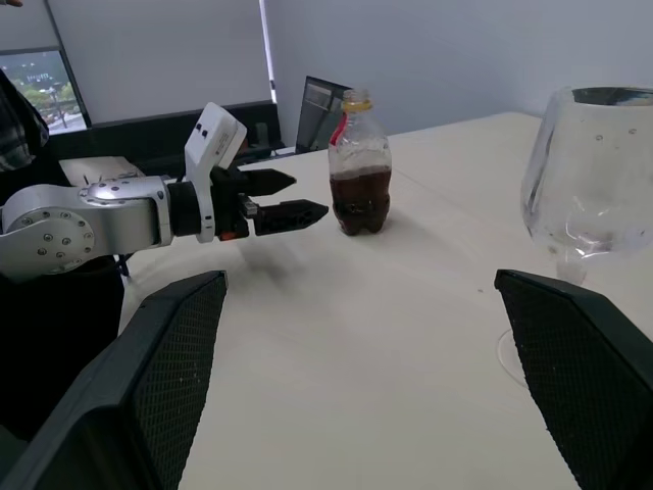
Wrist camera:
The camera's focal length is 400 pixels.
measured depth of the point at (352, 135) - 399 millimetres
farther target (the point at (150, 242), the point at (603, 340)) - the point at (150, 242)
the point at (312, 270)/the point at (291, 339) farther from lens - the point at (312, 270)
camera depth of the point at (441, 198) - 506 millimetres
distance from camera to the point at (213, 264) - 431 millimetres
